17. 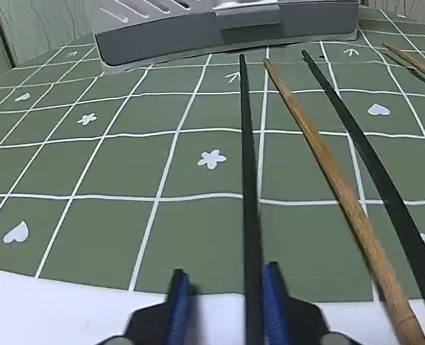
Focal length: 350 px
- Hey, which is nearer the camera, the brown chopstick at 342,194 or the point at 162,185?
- Of the brown chopstick at 342,194 and the point at 162,185, the one in front from the camera's view is the brown chopstick at 342,194.
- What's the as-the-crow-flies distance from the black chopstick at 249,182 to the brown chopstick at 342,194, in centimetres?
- The distance of the black chopstick at 249,182 from the brown chopstick at 342,194 is about 4 cm.
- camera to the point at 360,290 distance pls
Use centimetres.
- Along the camera's viewing axis, the point at 360,290 is 12 cm out.
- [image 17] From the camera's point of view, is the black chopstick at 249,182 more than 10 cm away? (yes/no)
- yes
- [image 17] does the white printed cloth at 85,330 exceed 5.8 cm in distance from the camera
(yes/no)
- yes
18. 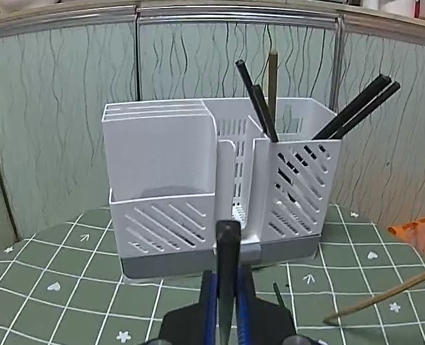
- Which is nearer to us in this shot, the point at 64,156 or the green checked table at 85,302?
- The point at 64,156 and the green checked table at 85,302 differ in depth, and the closer of them is the green checked table at 85,302.
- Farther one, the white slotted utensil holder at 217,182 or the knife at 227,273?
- Between the knife at 227,273 and the white slotted utensil holder at 217,182, the one that lies farther from the camera is the white slotted utensil holder.
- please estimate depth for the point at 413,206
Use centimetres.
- The z-distance from the camera to the point at 413,206 is 87 cm.
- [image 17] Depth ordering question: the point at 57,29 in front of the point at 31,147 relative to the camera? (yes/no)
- no
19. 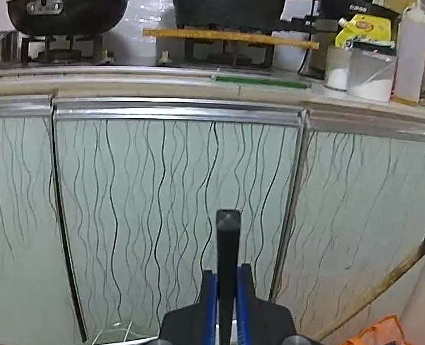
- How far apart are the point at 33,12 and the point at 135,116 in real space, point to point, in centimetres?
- The point at 33,12 and the point at 135,116 sit about 38 cm from each other.
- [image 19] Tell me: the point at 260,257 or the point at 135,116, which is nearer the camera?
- Between the point at 260,257 and the point at 135,116, the one that comes first in depth is the point at 135,116.
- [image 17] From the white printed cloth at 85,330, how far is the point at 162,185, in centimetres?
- The segment joining the white printed cloth at 85,330 and the point at 162,185 has a length of 8 cm.
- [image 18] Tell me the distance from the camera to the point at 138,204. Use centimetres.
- The point at 138,204 sits 33 cm from the camera.
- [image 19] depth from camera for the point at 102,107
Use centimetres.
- The point at 102,107 lies at roughly 58 cm from the camera.
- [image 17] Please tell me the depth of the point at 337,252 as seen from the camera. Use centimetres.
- The camera depth at the point at 337,252 is 13 cm.
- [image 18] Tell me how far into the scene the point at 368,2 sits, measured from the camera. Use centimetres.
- The distance between the lens and the point at 368,2 is 79 cm.
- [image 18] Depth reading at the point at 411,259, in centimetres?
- Looking through the camera, the point at 411,259 is about 41 cm away.
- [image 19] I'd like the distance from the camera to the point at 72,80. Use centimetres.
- The point at 72,80 lies at roughly 57 cm from the camera.
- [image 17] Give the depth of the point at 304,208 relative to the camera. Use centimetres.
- The point at 304,208 has a depth from the camera of 15 cm.
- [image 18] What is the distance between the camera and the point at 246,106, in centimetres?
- From where the picture was taken, the point at 246,106 is about 40 cm away.
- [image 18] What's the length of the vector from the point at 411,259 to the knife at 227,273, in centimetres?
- From the point at 411,259 to the knife at 227,273 it is 41 cm.
